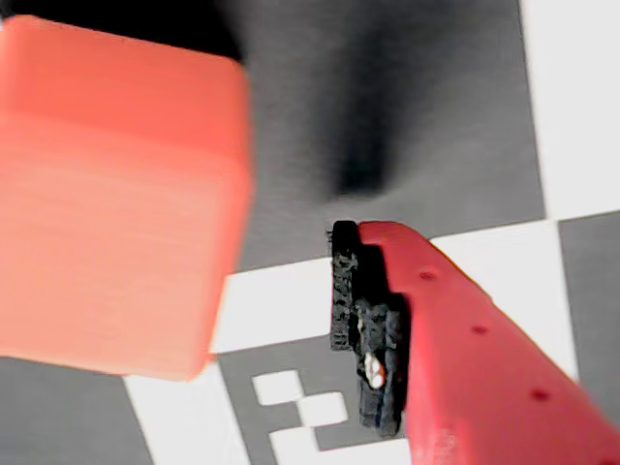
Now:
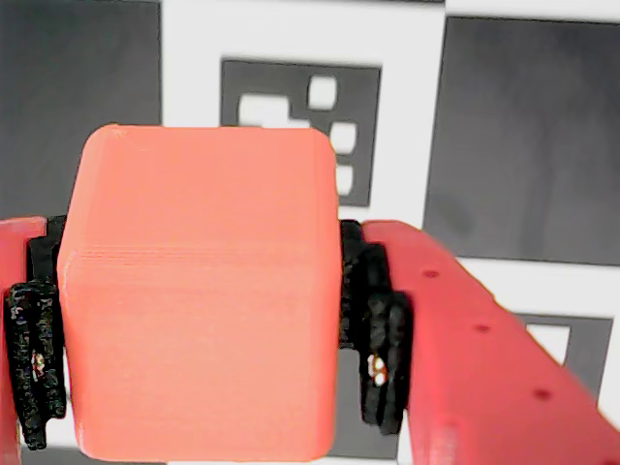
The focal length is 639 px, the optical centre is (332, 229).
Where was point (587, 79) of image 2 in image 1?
out of view
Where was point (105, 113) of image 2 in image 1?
out of view
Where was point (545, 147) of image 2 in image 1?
out of view
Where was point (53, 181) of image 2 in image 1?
out of view
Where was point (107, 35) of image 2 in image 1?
out of view
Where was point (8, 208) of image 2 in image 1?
out of view
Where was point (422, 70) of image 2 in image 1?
out of view
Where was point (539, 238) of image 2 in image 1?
out of view
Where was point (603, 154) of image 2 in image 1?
out of view
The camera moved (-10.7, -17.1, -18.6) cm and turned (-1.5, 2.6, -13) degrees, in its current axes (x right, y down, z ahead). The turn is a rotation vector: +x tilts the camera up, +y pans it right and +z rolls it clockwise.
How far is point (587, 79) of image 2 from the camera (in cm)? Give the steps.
Same point in image 1: out of view, so can't triangulate
Estimated depth ≈ 15.0 cm
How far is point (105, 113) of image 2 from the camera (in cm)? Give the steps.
Same point in image 1: out of view, so can't triangulate
Estimated depth ≈ 15.6 cm
